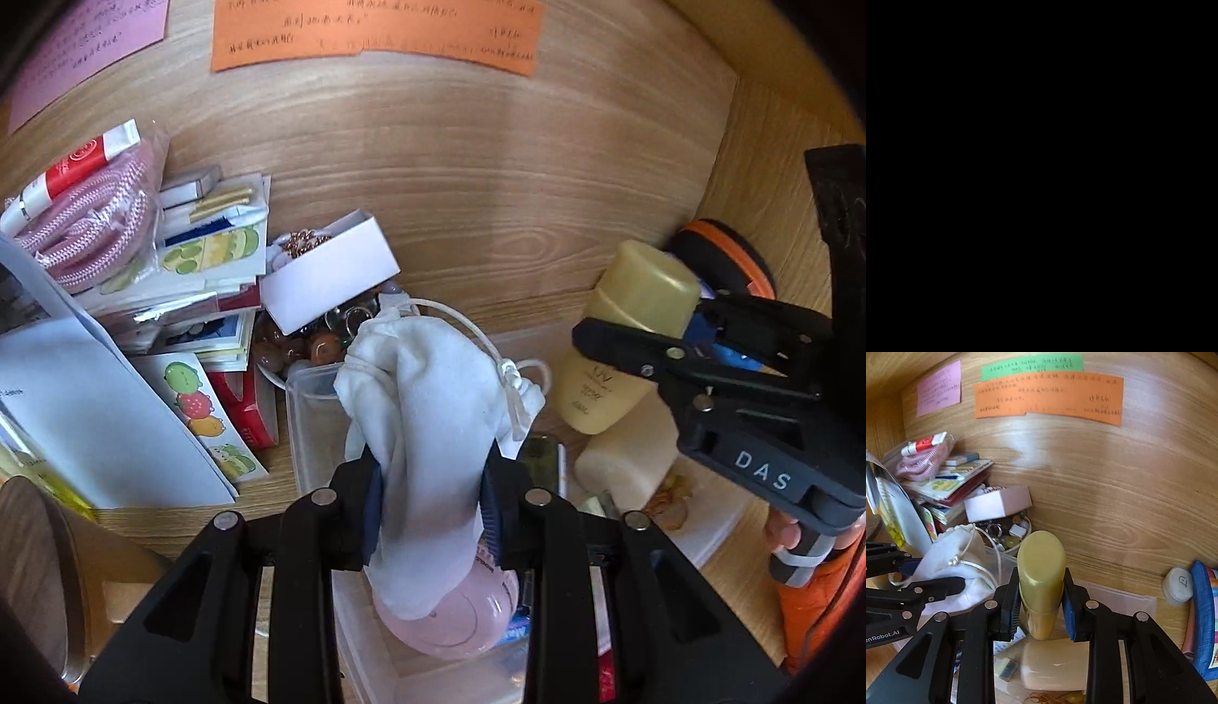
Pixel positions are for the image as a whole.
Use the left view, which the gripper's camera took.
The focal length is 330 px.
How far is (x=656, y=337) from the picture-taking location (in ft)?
0.342

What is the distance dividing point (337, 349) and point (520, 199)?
0.188 metres

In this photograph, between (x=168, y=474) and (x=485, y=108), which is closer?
(x=168, y=474)

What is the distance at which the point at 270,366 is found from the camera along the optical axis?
171mm

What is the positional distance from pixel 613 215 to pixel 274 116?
316 mm

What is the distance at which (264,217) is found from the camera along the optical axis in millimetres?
126

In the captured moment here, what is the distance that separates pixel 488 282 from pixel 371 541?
10.21 inches

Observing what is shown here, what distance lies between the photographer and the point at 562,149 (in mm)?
221

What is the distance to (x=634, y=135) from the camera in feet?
0.733

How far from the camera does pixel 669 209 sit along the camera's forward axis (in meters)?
0.306

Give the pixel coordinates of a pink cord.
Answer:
(93, 217)

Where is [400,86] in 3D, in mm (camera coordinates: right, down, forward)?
(-20, -162, 155)

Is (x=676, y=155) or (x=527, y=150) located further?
(x=676, y=155)

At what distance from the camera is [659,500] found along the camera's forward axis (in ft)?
0.566

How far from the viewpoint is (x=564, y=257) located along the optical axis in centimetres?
30.9

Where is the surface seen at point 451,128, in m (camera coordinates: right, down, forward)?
(0.012, -0.149, 0.187)

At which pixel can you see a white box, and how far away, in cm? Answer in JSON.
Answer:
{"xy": [331, 270], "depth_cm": 15.8}

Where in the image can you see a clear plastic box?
(314, 412)

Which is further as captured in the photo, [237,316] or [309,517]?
[237,316]

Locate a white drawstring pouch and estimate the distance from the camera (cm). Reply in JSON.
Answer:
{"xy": [433, 391], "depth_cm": 9.3}

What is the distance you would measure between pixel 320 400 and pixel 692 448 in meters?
0.161
